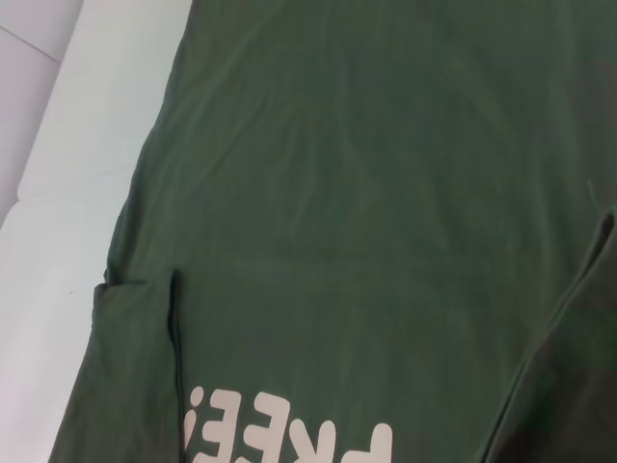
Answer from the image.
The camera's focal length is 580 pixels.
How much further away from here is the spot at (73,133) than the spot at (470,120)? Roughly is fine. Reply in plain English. The camera's distance to the spot at (73,133) is greater than its distance to the spot at (470,120) by 39 centimeters.
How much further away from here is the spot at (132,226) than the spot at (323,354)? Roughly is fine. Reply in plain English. The camera's distance to the spot at (132,226) is greater than its distance to the spot at (323,354) by 19 centimeters.
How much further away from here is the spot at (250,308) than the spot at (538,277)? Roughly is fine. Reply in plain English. The camera's distance to the spot at (250,308) is greater than its distance to the spot at (538,277) by 12 centimeters.
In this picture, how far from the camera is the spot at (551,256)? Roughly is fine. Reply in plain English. In camera coordinates, the spot at (551,256) has a depth of 28 centimeters.
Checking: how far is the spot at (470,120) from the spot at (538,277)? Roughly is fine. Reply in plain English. The Euclidean distance from the spot at (470,120) to the spot at (538,277) measures 11 centimeters.
